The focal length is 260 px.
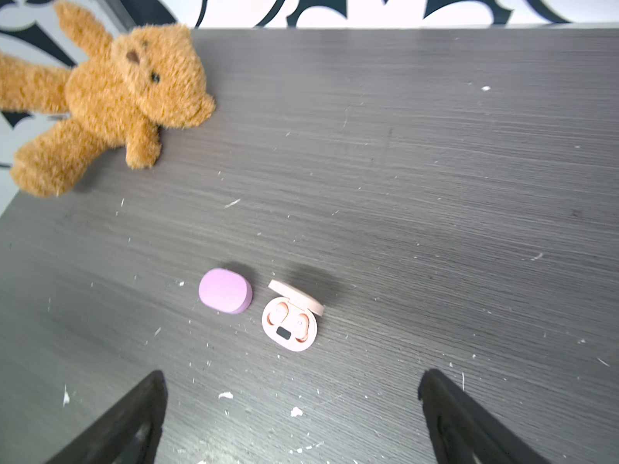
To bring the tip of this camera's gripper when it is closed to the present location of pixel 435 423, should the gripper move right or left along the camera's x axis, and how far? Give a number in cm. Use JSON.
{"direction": "right", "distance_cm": 4.7}

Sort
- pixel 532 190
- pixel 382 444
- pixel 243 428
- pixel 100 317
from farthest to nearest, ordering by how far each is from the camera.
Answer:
pixel 100 317 > pixel 532 190 > pixel 243 428 > pixel 382 444

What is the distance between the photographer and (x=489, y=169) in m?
0.311

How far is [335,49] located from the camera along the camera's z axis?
433mm

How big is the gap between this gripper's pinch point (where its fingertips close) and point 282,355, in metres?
0.192

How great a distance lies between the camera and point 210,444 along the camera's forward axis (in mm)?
251

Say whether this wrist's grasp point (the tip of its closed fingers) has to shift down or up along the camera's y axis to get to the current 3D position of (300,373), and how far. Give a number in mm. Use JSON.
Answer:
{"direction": "down", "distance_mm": 83}

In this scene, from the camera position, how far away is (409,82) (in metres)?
0.381

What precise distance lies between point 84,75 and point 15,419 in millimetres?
435

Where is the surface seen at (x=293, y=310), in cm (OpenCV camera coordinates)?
(-1.8, 7.6, 26.7)

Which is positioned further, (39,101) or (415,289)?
(39,101)

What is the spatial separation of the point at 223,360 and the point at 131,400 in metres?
0.225

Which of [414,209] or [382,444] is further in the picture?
[414,209]

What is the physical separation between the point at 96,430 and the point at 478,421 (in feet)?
0.323

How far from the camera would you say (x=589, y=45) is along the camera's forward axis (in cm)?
35.3

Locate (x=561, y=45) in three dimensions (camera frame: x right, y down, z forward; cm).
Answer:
(32.9, -22.9, 36.1)

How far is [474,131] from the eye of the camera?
13.10 inches

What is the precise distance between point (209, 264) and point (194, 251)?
30 mm

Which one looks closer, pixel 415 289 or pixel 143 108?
pixel 415 289

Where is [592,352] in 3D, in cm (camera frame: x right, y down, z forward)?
(24.0, 9.6, 23.3)

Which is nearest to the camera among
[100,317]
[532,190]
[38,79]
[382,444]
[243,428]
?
[382,444]

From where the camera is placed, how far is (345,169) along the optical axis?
1.121 feet

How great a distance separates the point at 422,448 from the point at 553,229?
236 mm

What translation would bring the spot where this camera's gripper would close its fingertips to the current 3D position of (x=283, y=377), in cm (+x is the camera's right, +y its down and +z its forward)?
(-2.1, 8.8, 16.9)

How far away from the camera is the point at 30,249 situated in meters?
0.389

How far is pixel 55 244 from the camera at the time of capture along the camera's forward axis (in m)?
0.383

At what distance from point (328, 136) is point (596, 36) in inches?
14.18
